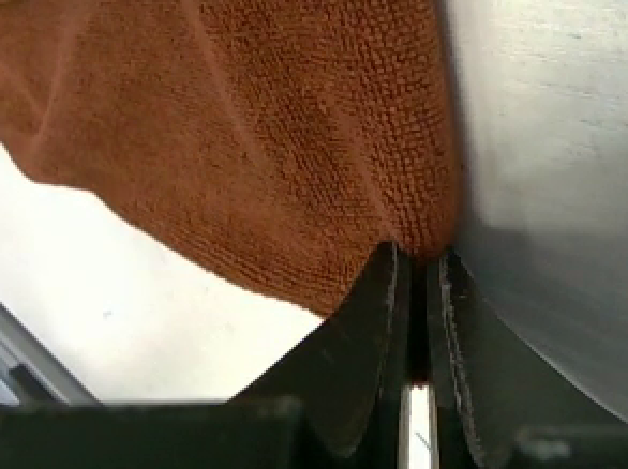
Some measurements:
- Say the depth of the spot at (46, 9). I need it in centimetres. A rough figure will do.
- 22 centimetres.
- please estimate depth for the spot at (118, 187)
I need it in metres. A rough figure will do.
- 0.23 metres.
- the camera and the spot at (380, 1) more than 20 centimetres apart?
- No.
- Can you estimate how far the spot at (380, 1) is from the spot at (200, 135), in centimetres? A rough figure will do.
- 7 centimetres.
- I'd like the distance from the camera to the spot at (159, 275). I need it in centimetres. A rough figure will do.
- 29 centimetres.
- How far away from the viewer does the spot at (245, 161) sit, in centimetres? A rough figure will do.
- 17 centimetres.
